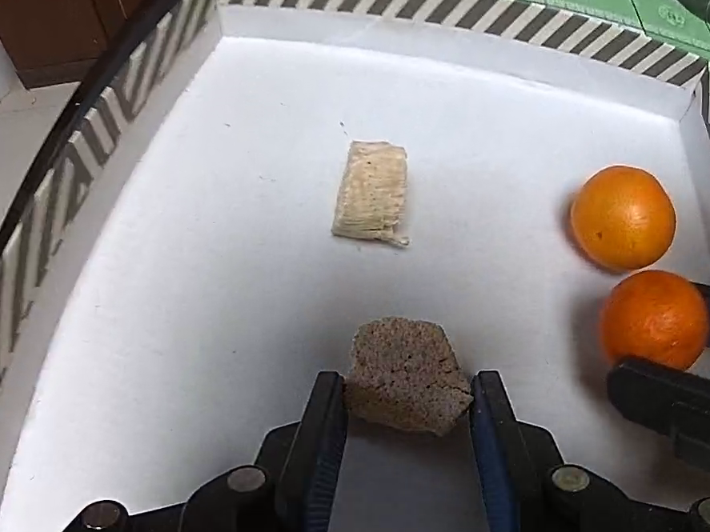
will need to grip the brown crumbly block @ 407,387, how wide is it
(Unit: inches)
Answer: about 1.1 inches
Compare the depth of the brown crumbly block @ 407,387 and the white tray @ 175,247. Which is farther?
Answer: the white tray
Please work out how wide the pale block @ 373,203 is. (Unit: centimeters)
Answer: about 2.1 centimeters
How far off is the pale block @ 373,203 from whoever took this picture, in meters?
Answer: about 0.145 meters
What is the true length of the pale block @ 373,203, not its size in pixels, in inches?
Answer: about 1.2 inches
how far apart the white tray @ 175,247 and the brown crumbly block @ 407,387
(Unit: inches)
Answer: about 3.6 inches
